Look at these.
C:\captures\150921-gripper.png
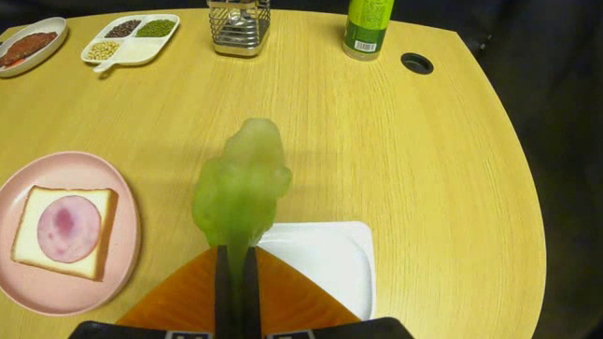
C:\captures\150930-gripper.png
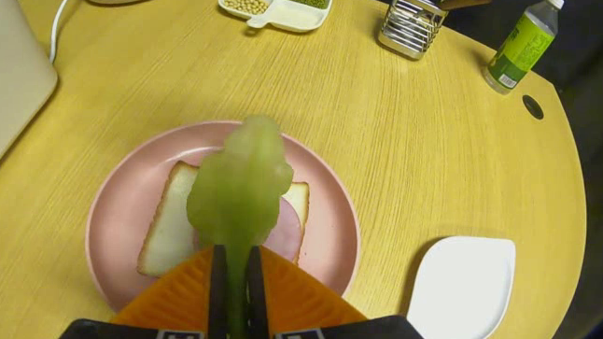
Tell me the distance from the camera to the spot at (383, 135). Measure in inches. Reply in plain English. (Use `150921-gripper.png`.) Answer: Roughly 14.1 inches from the viewpoint.
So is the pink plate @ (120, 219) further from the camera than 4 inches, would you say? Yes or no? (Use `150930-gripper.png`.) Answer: Yes
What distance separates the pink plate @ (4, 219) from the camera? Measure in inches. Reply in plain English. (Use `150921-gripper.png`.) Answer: 8.6 inches.
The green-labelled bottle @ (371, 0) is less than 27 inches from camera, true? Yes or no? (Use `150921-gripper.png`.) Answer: Yes
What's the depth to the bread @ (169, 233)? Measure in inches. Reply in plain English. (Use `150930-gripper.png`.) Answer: I'd estimate 8.0 inches.
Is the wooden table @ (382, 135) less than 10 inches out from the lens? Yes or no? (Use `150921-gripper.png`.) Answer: No
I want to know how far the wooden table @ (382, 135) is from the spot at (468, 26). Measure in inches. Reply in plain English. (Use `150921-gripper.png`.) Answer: Best guess: 21.8 inches.
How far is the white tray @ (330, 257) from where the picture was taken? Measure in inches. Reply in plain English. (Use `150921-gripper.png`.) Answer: 10.5 inches from the camera.
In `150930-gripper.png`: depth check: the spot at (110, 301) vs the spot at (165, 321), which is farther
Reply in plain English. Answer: The spot at (110, 301), I'd say.
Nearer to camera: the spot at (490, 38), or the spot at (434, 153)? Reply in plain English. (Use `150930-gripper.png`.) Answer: The closer one is the spot at (434, 153).
